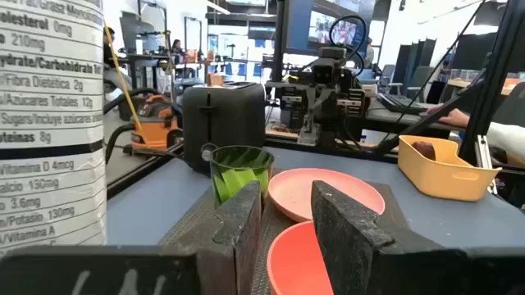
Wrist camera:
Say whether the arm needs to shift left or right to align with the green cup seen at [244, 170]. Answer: Left.
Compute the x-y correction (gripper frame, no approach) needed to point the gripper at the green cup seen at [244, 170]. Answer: Left by 0.04m, then down by 0.08m.
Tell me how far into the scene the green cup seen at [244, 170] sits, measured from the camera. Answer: 0.33m.
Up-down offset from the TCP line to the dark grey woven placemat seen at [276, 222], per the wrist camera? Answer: Down by 0.19m.
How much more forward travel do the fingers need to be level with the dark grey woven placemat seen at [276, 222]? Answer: 0.25m.
